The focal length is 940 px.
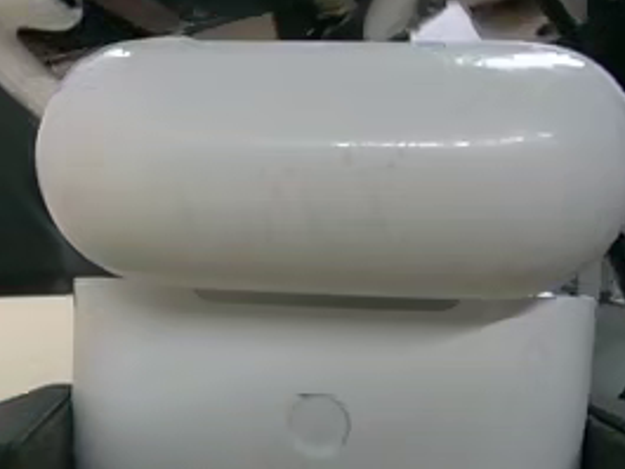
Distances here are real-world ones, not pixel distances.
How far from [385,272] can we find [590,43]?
0.234 meters

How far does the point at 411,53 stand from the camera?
0.085 m

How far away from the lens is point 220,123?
8.1 cm

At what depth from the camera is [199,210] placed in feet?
0.261

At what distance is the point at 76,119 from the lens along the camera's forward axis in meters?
0.083

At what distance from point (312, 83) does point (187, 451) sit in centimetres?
3.5

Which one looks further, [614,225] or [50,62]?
[50,62]

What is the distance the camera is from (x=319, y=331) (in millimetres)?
84

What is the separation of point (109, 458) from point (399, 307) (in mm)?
31

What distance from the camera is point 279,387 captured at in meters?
0.084

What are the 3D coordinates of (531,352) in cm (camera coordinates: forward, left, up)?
(8.3, -1.9, -1.0)

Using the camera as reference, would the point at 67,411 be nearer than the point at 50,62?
Yes

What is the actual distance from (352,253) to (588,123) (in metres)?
0.023

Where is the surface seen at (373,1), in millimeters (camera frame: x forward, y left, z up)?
(203, -12, 48)

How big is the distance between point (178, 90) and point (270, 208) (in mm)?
14

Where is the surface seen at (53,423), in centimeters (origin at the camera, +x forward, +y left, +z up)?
(8.6, 2.5, -1.8)

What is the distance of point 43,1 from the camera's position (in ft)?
0.477

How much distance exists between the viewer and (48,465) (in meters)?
0.083

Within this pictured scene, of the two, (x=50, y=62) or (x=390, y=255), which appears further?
(x=50, y=62)

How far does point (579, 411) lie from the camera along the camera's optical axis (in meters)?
0.086
